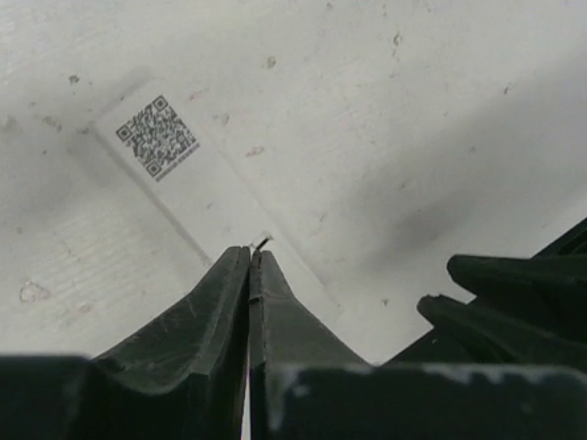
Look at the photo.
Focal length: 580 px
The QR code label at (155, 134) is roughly 2.5 centimetres across.
